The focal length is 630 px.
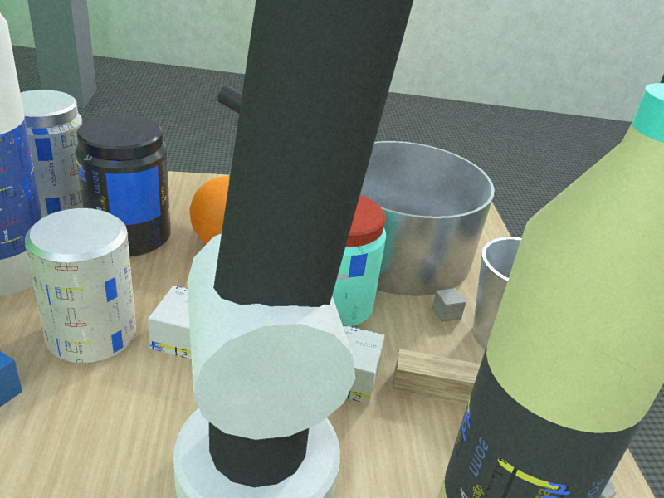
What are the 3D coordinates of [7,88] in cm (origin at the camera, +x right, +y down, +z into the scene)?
(-25.9, -12.8, 50.0)

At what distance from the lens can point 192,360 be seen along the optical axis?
0.335m

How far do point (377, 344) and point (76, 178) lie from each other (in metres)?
0.366

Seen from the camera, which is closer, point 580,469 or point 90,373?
point 580,469

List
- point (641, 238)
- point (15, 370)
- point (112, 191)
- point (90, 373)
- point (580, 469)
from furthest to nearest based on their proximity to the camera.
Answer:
point (112, 191) → point (90, 373) → point (15, 370) → point (580, 469) → point (641, 238)

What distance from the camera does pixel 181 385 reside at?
51.0 centimetres

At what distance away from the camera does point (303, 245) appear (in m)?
0.300

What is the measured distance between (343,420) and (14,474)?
0.778 feet

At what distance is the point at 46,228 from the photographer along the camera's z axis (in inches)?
18.99

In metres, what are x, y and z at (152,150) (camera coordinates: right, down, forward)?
(-0.172, -0.094, 0.599)

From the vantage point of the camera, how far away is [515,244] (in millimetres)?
585

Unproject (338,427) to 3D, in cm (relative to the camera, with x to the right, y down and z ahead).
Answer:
(0.5, 14.0, 49.1)

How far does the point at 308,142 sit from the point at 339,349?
11.4 cm

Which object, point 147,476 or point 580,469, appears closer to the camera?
point 580,469

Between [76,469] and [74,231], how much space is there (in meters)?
0.175

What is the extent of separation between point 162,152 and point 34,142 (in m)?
0.124

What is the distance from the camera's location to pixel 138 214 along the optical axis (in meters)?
0.617

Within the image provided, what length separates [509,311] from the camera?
0.317 metres

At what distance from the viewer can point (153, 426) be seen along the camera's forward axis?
1.555 feet

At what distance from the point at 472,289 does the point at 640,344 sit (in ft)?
1.267

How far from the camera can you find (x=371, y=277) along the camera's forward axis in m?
0.563

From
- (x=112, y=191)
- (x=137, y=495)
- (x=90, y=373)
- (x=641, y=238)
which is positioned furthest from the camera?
(x=112, y=191)

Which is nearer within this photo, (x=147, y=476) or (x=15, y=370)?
(x=147, y=476)
